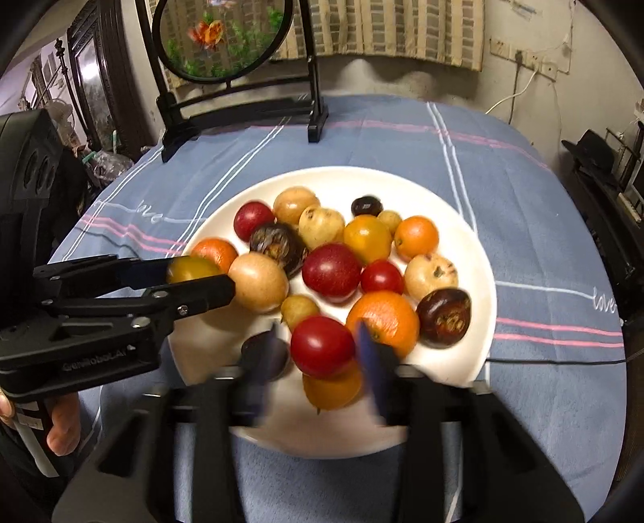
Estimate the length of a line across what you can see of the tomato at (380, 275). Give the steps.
Actual size ≈ 3.0 cm
Opposite edges: (361, 275), (403, 277)
Size in pixels = sqrt((403 - 361)^2 + (277 - 275)^2) = 42 px
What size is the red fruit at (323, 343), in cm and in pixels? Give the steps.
Actual size ≈ 2.8 cm
Opposite edges: (299, 368), (343, 324)
Size in pixels = sqrt((343 - 299)^2 + (368 - 324)^2) = 62 px
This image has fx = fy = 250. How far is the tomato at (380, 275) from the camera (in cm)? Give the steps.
Distance from the camera = focal length * actual size / size in pixels = 250 * 3.0 / 42 = 17.9 cm
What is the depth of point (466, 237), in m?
0.179
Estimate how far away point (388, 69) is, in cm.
73.9
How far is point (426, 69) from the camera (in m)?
0.683
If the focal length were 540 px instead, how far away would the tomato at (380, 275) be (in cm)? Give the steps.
Distance from the camera = focal length * actual size / size in pixels = 540 * 3.0 / 42 = 38.6 cm
